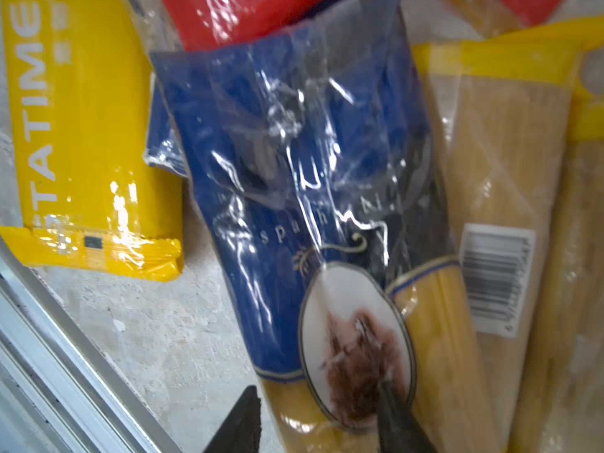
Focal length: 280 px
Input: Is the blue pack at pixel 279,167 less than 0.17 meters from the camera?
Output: yes
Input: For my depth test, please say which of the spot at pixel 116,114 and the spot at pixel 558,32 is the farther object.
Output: the spot at pixel 116,114
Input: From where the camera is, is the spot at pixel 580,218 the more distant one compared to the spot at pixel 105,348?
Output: no
